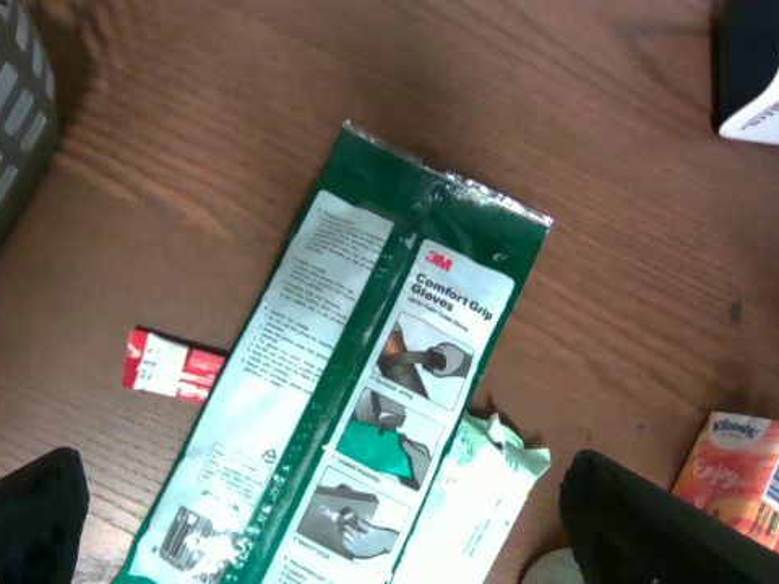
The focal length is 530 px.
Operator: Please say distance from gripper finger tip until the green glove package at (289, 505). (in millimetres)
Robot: 205 mm
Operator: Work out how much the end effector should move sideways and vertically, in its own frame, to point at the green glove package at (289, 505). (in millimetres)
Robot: 16 mm to the left and 155 mm down
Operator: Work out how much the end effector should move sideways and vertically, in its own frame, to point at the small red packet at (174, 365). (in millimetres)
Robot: 84 mm to the left and 99 mm down
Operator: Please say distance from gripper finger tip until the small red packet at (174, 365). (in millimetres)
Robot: 225 mm
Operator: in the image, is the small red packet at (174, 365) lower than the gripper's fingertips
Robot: no
